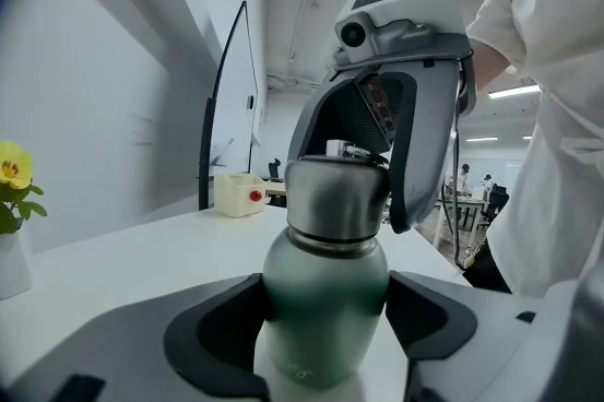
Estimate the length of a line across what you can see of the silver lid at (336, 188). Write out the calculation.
True size ≈ 4.1 cm
Endpoints: (336, 156), (336, 240)
Size in pixels = 240 − 156 = 84 px
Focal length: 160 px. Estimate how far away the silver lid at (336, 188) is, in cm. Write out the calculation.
Distance from the camera = focal length × true size ÷ size in pixels = 160 × 4.1 ÷ 84 = 7.8 cm
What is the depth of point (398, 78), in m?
0.079
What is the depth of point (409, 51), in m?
0.075
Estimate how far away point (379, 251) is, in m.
0.093
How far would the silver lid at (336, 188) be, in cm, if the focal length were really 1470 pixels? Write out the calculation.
Distance from the camera = focal length × true size ÷ size in pixels = 1470 × 4.1 ÷ 84 = 71.7 cm
